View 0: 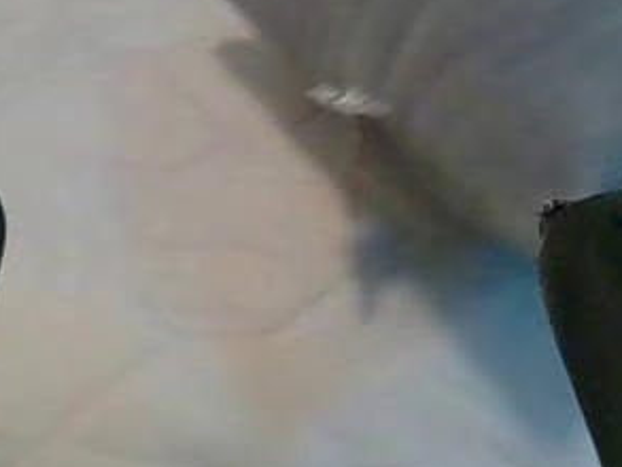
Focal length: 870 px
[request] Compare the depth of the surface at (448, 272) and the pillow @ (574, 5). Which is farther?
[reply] The surface at (448, 272).
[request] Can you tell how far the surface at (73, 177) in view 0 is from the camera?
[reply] 407 millimeters.
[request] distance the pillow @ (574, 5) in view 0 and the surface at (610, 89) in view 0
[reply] 29 millimeters.
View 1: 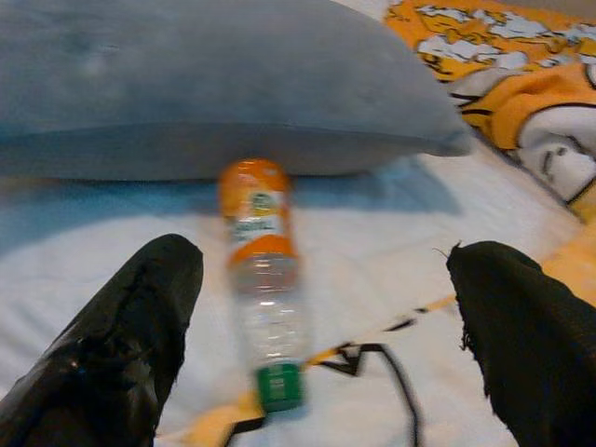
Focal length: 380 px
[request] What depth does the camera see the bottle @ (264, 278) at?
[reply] 261 millimeters.
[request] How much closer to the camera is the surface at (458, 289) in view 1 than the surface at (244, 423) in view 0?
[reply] 230 millimeters.
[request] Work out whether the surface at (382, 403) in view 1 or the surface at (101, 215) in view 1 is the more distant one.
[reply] The surface at (101, 215) in view 1.
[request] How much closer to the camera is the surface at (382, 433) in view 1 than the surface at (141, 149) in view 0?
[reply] 199 millimeters.
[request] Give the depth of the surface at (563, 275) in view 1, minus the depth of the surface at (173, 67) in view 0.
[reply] -182 millimeters.
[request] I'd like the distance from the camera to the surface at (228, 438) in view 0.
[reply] 328 millimeters.
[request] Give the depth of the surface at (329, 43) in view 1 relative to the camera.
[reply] 294 millimeters.
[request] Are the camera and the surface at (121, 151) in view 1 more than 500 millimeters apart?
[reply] Nope.
